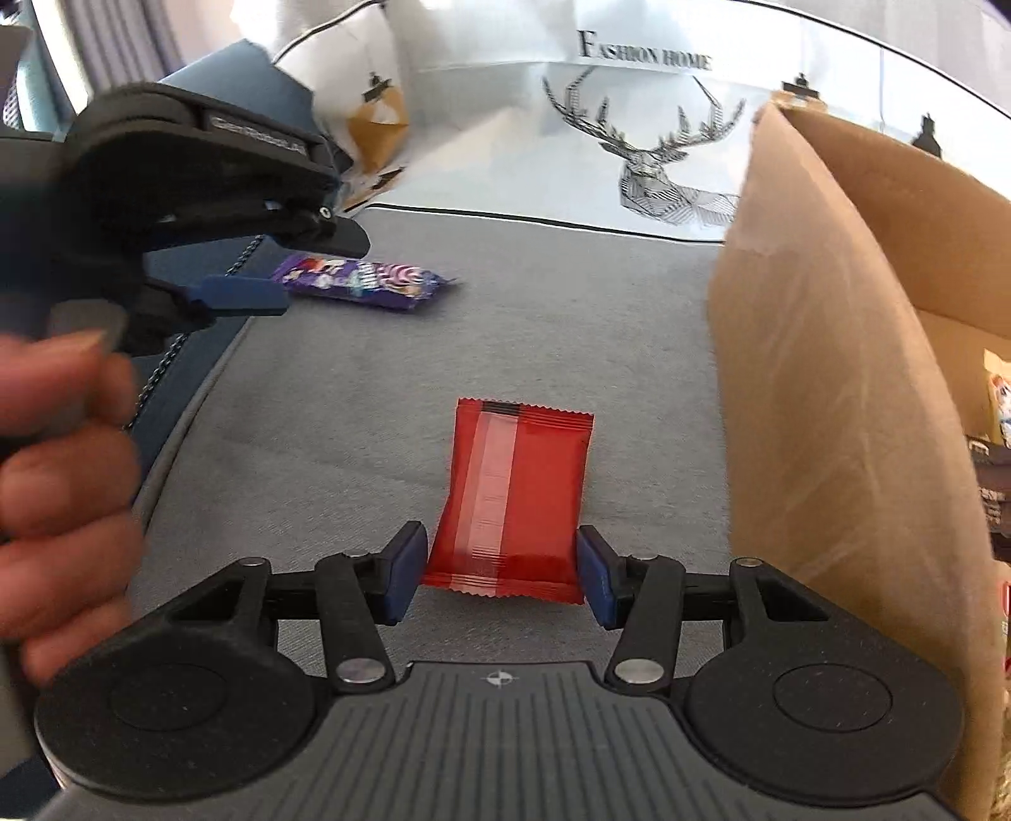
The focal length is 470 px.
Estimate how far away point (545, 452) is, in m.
0.140
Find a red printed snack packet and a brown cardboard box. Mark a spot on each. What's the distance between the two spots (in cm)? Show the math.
Red printed snack packet: at (510, 517), depth ≈ 13.2 cm
Brown cardboard box: at (858, 292), depth ≈ 9.3 cm
Gap in the image plane ≈ 10.9 cm
Depth gap = 13.2 - 9.3 = 3.9 cm
Total distance = √(gap in the image plane² + depth gap²) = √(10.9² + 3.9²) = 11.6 cm
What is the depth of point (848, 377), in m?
0.100
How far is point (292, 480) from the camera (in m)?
0.207
